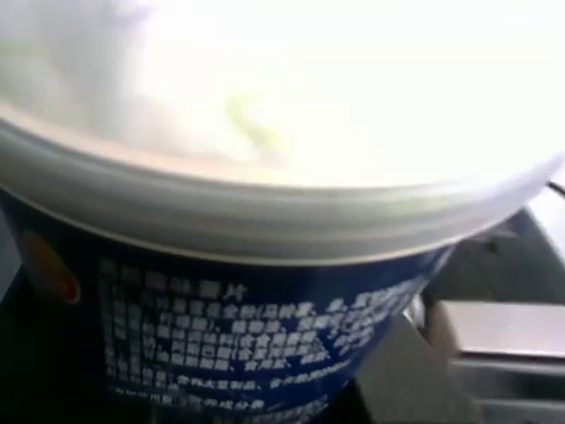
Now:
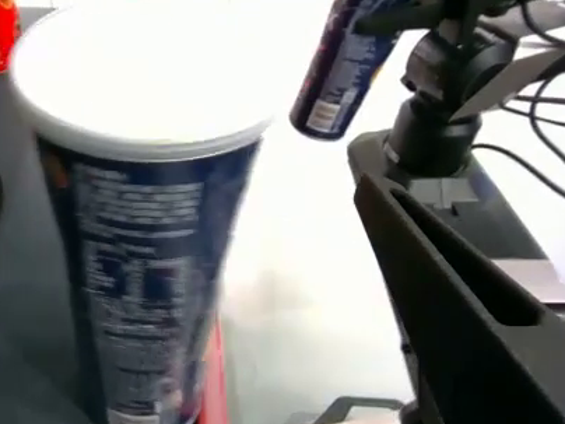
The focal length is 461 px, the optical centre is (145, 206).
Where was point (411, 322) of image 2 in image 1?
on the gripper
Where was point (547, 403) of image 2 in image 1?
on the gripper
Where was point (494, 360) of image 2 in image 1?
on the gripper
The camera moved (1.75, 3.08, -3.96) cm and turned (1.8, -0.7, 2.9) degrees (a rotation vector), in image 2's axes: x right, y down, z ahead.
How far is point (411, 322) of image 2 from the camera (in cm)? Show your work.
Match in image 1: it moves with the camera, so can't triangulate
Depth ≈ 10.1 cm
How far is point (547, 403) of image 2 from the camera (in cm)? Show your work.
Match in image 1: it moves with the camera, so can't triangulate
Depth ≈ 6.7 cm
